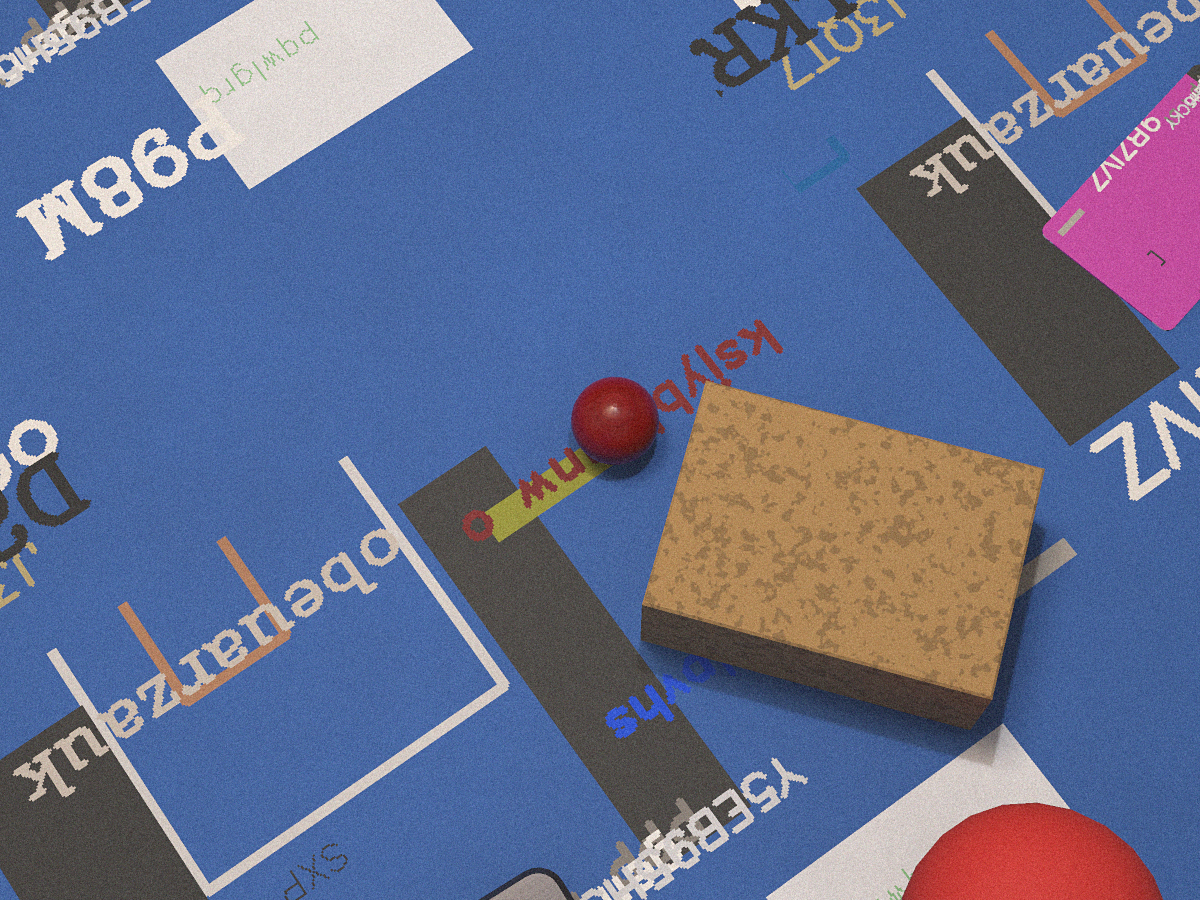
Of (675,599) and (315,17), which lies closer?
(675,599)

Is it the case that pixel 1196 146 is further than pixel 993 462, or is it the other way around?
pixel 1196 146

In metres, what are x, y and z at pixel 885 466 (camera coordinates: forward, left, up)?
(0.661, -0.085, -0.005)

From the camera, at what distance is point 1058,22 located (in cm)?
75.9

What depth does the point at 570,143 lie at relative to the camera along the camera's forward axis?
2.444 feet

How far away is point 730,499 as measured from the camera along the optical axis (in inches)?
25.89

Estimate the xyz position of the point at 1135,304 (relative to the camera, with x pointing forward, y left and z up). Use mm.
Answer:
(724, -175, 48)

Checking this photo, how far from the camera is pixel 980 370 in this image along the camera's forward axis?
2.353ft

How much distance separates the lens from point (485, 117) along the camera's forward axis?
748 millimetres

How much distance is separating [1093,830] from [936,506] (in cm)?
10.6

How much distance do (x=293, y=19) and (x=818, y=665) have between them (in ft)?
0.956

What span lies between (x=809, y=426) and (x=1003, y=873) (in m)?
0.146

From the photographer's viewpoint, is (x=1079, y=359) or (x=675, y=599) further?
(x=1079, y=359)

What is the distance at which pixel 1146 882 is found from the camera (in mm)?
607

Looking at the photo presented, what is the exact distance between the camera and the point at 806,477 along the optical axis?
2.164 ft

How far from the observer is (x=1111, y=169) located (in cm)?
73.9

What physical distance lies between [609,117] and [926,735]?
233mm
